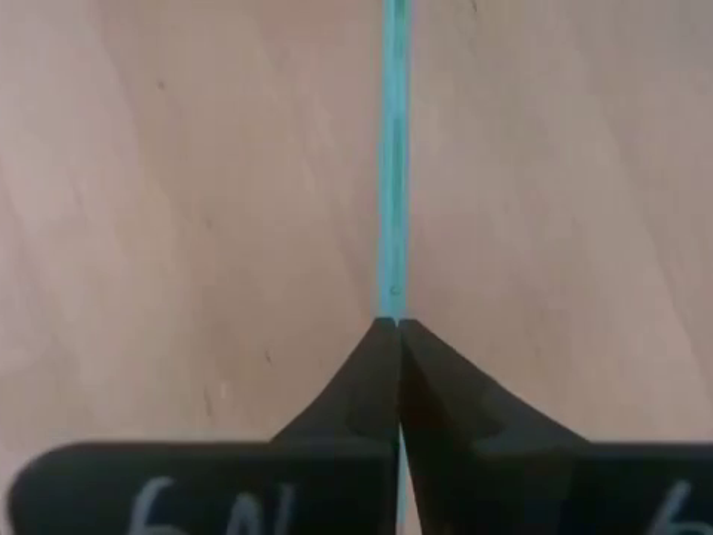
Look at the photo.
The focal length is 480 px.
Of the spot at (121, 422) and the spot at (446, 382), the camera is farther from the spot at (121, 422).
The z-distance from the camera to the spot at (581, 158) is 15 cm.
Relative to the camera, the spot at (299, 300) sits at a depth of 15 cm.
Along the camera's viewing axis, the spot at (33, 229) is 15 cm out.
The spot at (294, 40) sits 15 cm from the camera.
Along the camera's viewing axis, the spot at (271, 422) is 15 cm out.
